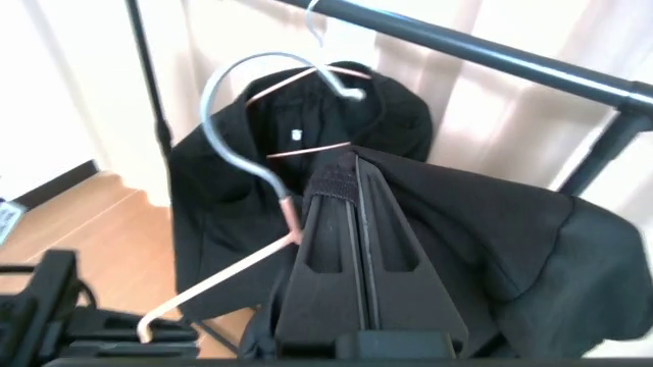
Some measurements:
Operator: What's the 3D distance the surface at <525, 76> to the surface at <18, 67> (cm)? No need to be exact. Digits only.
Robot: 150
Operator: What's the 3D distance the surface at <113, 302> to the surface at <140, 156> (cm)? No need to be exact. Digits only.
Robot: 62
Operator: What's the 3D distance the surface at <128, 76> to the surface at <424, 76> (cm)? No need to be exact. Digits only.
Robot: 102
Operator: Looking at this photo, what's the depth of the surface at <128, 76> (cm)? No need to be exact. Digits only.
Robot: 113
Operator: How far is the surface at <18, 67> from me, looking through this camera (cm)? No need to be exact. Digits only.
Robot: 110
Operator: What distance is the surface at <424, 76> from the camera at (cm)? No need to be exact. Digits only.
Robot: 64
